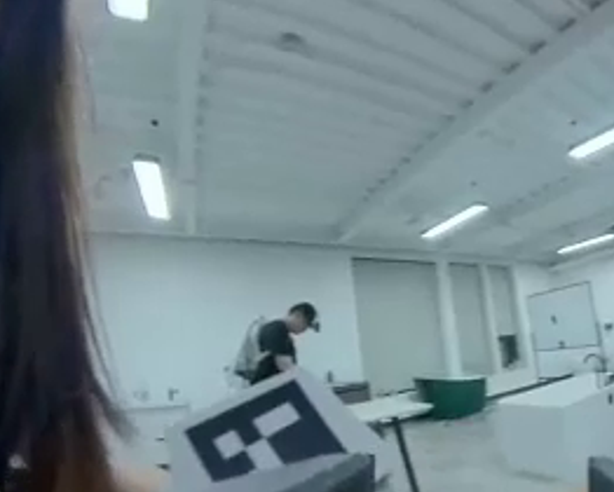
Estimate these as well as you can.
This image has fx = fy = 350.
1. Compute the depth of the spot at pixel (258, 261) in camera coordinates. Use feet.
15.6 feet
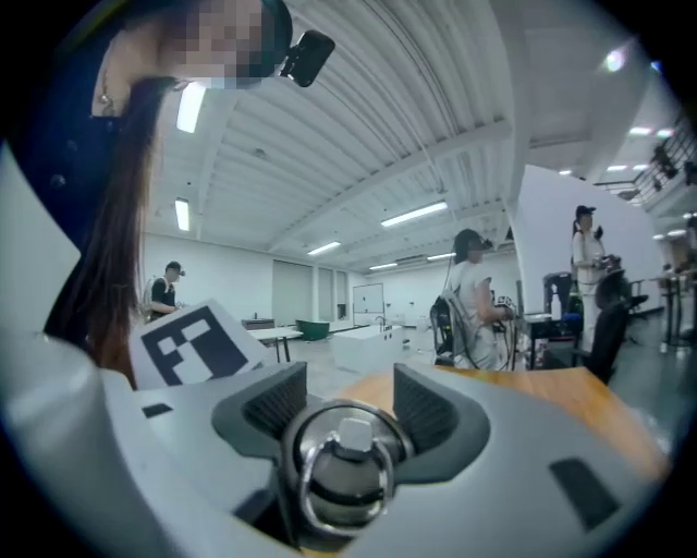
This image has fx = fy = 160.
2. Compute the depth of the spot at pixel (295, 171) in camera coordinates. Use feet.
5.9 feet
